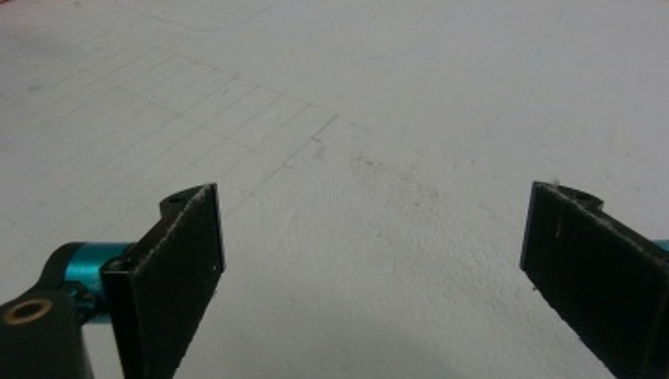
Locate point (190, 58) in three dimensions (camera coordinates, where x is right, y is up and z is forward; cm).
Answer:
(-9.9, 9.0, 27.6)

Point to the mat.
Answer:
(400, 88)

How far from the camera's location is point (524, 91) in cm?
23.5

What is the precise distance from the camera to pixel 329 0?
0.336 meters

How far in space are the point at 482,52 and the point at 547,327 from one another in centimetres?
19.2

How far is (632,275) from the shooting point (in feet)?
0.223

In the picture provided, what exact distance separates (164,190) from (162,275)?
5.03 inches

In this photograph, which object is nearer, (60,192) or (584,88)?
(60,192)

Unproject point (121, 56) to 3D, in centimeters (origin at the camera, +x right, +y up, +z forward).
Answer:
(-15.0, 9.4, 28.2)

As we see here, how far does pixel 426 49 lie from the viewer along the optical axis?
0.274m

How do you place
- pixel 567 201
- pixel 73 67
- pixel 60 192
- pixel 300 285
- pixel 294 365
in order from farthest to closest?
pixel 73 67 > pixel 60 192 > pixel 300 285 > pixel 294 365 > pixel 567 201

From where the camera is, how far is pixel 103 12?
0.339 meters

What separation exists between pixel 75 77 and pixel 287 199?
0.623 ft

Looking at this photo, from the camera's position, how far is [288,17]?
12.43 inches

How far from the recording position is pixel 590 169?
18.9cm

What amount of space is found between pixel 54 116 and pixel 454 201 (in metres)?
0.230

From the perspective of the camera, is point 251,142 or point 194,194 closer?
point 194,194

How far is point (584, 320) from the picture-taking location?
0.080 metres
